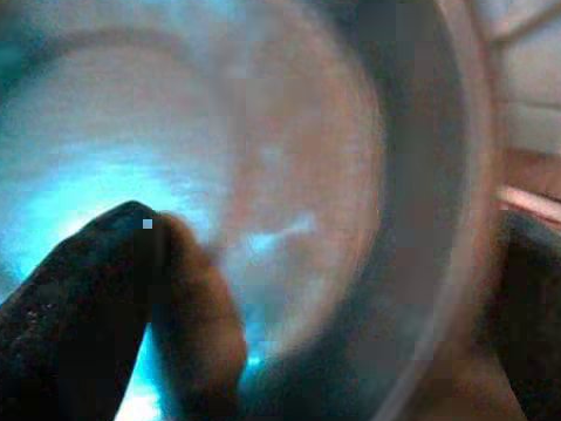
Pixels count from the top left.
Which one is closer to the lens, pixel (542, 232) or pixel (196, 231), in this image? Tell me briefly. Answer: The closer one is pixel (542, 232).
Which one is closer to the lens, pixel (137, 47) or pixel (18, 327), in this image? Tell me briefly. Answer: The closer one is pixel (18, 327).
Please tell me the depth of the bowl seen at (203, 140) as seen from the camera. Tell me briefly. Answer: The bowl seen at (203, 140) sits about 11.2 centimetres away.
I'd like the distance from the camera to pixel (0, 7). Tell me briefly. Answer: Close to 12.2 centimetres.
